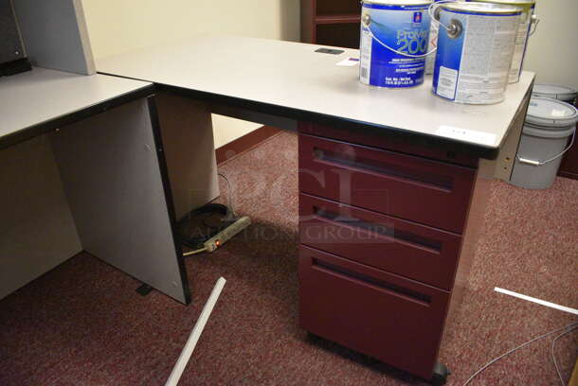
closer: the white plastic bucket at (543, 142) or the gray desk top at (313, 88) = gray desk top
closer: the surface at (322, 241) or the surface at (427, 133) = surface at (427, 133)
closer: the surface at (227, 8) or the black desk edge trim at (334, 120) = black desk edge trim at (334, 120)
